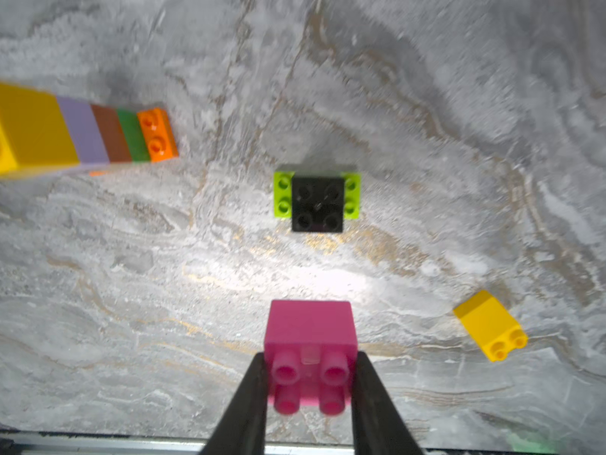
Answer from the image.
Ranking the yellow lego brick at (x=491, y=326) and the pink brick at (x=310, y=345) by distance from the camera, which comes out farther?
yellow lego brick
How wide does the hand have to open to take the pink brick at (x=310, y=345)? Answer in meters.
0.030
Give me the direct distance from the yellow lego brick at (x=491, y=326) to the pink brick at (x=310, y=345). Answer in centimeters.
18.6
